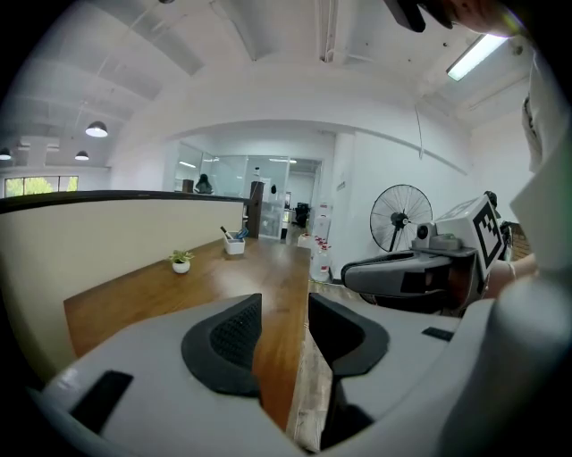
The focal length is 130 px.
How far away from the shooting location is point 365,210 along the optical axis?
155.6 centimetres

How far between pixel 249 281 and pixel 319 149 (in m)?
3.649

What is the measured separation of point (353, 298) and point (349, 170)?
1723 millimetres

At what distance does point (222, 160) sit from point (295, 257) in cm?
425.6

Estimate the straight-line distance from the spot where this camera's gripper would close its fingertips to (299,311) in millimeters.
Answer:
288

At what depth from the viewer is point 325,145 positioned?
10.207ft

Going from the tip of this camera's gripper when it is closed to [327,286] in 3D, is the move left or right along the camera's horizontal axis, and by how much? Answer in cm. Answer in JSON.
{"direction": "right", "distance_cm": 56.5}

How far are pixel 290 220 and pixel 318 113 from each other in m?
3.960

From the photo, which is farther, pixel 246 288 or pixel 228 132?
pixel 228 132

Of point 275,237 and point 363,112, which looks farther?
point 275,237

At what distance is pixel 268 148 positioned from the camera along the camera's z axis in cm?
332.8

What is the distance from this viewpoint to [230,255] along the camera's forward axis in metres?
0.633

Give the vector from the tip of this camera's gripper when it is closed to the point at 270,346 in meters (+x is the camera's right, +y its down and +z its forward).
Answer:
(-0.040, 0.190, 0.111)

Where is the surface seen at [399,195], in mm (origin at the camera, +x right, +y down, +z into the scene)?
(1224, -356, 1191)

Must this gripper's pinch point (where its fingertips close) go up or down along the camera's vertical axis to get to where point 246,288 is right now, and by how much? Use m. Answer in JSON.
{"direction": "down", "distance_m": 0.144}

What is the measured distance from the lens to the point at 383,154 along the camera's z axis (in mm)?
1406

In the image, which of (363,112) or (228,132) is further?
(228,132)

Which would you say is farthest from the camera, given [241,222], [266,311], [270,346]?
[241,222]

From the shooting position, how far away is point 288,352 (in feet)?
0.697

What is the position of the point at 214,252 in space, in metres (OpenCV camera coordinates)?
(-0.372, 0.127, 0.640)

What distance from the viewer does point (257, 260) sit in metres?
0.629

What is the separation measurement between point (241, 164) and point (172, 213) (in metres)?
3.657

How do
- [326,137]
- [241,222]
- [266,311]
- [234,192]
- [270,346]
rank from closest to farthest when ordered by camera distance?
[270,346]
[266,311]
[241,222]
[326,137]
[234,192]

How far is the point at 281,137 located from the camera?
3.215m

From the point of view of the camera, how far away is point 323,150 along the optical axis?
3.147m

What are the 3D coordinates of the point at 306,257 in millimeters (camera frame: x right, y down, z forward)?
(111, 168, 740)

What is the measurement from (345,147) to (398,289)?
256.9 cm
